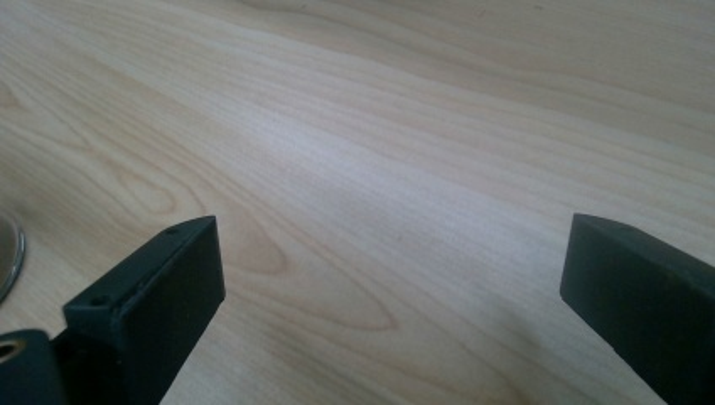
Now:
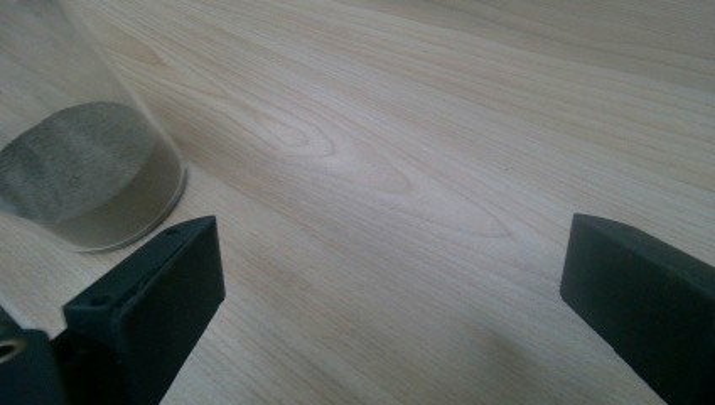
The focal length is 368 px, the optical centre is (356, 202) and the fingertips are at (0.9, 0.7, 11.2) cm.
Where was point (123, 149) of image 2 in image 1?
out of view
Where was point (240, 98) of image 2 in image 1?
[104, 150]
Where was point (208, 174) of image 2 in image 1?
[52, 254]
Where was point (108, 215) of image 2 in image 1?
out of view
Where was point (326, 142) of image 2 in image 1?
[196, 207]
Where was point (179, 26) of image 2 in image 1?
[45, 55]
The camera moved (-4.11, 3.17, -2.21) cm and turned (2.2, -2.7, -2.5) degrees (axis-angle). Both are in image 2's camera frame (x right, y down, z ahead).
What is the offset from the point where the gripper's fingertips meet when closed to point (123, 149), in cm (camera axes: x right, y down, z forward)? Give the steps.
Same point in image 1: out of view, so can't triangulate
Depth ≈ 12.3 cm
Right of the camera = (x - centre x) · depth / focal length = (123 - 356) · 12.3 / 368 = -7.8 cm
Down from the camera = (y - centre y) · depth / focal length = (149 - 202) · 12.3 / 368 = -1.8 cm
Offset = (right, down, depth) - fingertips = (-7.8, -1.8, 12.3) - (0.9, 0.7, 11.2) = (-8.7, -2.5, 1.1) cm
If I closed now, would that point be between the fingertips? no
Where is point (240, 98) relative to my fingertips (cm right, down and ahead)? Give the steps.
Same point in image 1: (104, 150)
Lens distortion: small
Without the rotation = (104, 150) rotated by (-2.2, 2.7, 2.5) degrees = (132, 156)
Shift in x = 132 - 240 = -108 px
Pixels from centre = 132 - 356 = -224 px
Depth = (focal length · move right - pixels from centre · move ahead) / shift = (368 · (-4.11) - (-224) · (-2.21)) / (-108) = (-1512.48 - 495.04) / (-108) = -2007.52 / (-108) = 18.6 cm
Right of the camera = (x - centre x) · depth / focal length = (240 - 356) · 18.6 / 368 = -5.9 cm
Down from the camera = (y - centre y) · depth / focal length = (98 - 202) · 18.6 / 368 = -5.3 cm
Offset = (right, down, depth) - fingertips = (-5.9, -5.3, 18.6) - (0.9, 0.7, 11.2) = (-6.8, -6.0, 7.4) cm
If I closed now, would that point be between the fingertips? no
